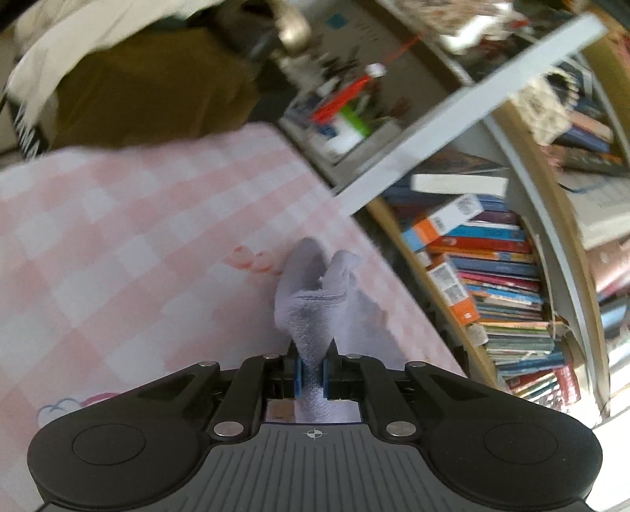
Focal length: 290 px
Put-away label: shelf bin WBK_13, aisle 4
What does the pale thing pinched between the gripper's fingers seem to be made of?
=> Soft, fuzzy fabric
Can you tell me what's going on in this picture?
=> A black gripper is holding a pale greyish-purple piece of fabric over a pink and white checked surface, with shelves of books and other items beside it.
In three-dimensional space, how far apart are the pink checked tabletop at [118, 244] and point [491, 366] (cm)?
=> roughly 73.1 cm
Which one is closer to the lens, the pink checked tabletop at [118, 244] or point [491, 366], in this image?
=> the pink checked tabletop at [118, 244]
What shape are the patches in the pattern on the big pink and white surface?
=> Squares
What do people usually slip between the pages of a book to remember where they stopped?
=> A bookmark
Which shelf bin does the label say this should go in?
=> WBK_13
